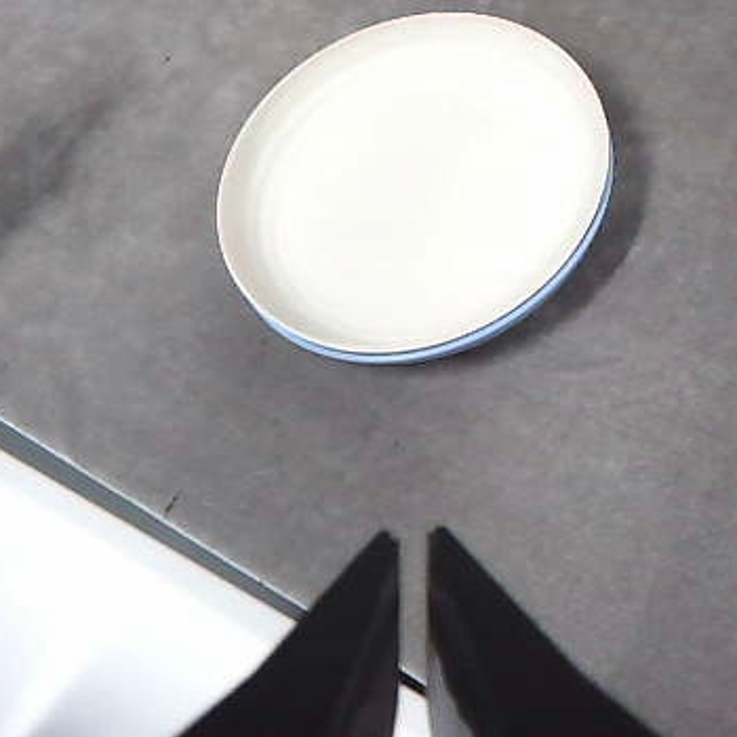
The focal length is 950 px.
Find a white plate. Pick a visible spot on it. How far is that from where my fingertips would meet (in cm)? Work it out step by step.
Where the fingertips would meet: pixel (416, 561), depth ~ 12.3 cm
White plate: pixel (420, 180), depth ~ 50.1 cm
Forward = object depth - fingertip depth = 50.1 - 12.3 = 37.8 cm
Right of the fingertips ~ 0.5 cm
Down from the fingertips ~ -11.1 cm
Straight-line distance = sqrt(forward**2 + right**2 + down**2) = sqrt(37.8**2 + 0.5**2 + (-11.1)**2) = 39.4 cm
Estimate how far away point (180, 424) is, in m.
0.481
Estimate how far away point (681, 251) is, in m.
0.441
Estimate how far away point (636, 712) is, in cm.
35.0
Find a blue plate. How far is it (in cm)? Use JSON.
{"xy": [445, 344], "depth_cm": 42.9}
